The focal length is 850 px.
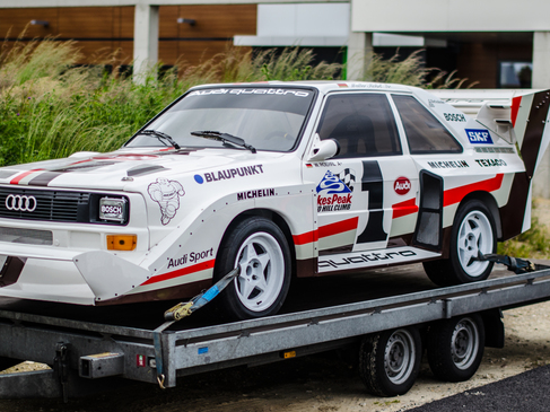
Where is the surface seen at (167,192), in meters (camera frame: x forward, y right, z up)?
(4.92, -0.62, 0.08)

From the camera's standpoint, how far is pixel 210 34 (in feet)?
90.2

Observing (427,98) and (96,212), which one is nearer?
(96,212)

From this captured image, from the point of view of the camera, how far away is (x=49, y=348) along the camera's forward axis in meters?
4.96

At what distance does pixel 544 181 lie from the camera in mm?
20386

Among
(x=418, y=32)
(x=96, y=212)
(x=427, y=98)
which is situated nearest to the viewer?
(x=96, y=212)

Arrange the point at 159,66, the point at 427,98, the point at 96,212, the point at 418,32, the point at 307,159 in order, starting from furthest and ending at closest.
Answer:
1. the point at 418,32
2. the point at 159,66
3. the point at 427,98
4. the point at 307,159
5. the point at 96,212

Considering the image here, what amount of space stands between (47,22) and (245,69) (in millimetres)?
17346

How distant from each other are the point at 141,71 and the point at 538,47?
10.6 m

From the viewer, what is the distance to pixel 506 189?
7599 millimetres

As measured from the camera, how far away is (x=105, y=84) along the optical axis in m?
12.7

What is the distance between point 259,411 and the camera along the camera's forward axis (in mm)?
5865

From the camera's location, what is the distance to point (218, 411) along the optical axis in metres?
5.84

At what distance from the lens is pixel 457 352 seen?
6853mm

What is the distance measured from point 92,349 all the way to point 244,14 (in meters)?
23.2

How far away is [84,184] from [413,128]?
3038 mm

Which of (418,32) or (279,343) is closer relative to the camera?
(279,343)

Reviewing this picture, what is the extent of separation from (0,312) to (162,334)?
4.34 ft

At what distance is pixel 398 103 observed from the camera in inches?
272

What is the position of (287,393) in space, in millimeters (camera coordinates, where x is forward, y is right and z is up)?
(6419, 93, -1416)

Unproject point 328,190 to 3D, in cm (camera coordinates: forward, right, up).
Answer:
(594, 37, 11)

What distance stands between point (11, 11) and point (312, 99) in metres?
26.2
